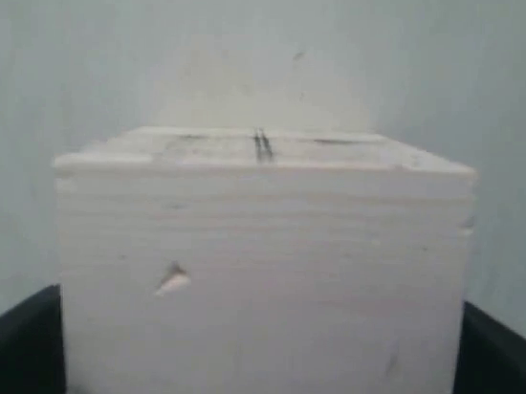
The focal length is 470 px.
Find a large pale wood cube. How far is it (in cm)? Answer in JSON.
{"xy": [262, 282], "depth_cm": 9.2}
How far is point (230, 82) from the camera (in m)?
0.162
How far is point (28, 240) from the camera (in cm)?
17.5
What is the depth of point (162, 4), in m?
0.157
